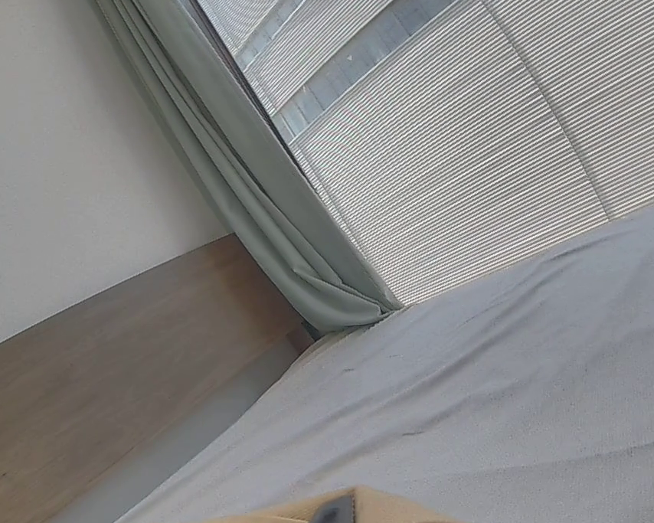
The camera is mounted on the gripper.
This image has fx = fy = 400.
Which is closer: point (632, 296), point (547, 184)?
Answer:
point (632, 296)
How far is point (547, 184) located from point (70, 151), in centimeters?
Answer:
137.4
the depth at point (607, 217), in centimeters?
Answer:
85.1
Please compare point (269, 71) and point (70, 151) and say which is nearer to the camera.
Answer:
point (70, 151)
